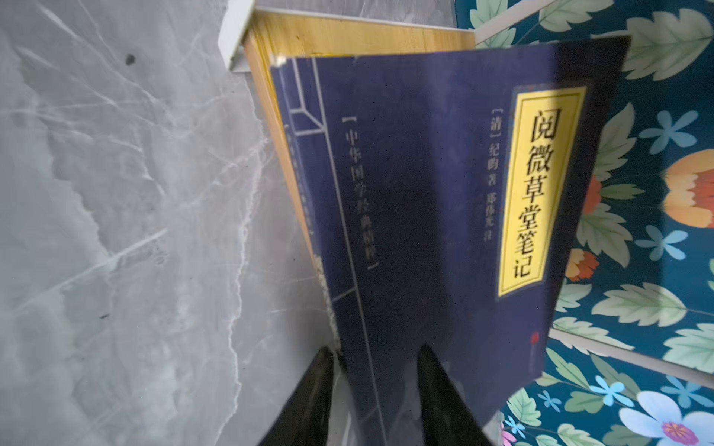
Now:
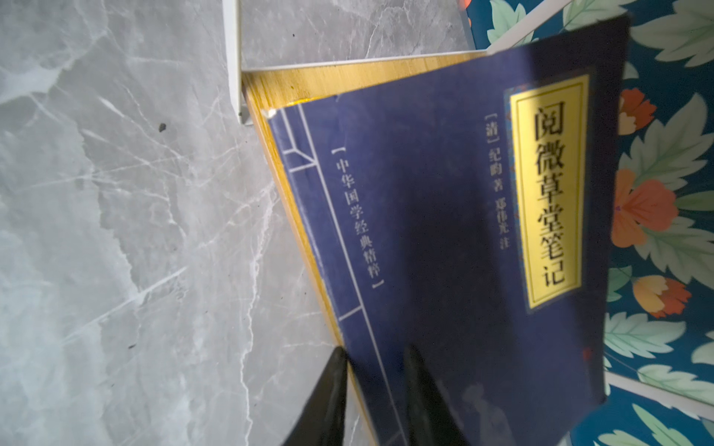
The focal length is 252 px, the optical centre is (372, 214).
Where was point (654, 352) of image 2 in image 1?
[566, 307]
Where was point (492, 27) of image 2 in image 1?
[475, 7]
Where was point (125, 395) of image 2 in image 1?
[99, 368]
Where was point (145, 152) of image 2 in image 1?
[108, 88]
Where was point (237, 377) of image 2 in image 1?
[225, 343]
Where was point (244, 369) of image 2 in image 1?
[233, 335]
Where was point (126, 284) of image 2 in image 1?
[92, 246]
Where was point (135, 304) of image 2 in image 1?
[105, 269]
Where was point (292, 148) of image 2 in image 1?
moved
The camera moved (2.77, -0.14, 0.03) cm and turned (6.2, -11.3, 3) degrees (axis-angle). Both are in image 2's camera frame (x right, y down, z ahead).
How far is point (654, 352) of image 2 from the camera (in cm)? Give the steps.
Match in image 1: (566, 307)
Lens distortion: small, but non-square pixels can throw off triangulation
Depth by eye ≈ 24.2 cm
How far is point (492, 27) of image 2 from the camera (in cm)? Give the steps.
Match in image 1: (475, 7)
Lens distortion: small, but non-square pixels can throw off triangulation
Depth by eye ≈ 27.5 cm
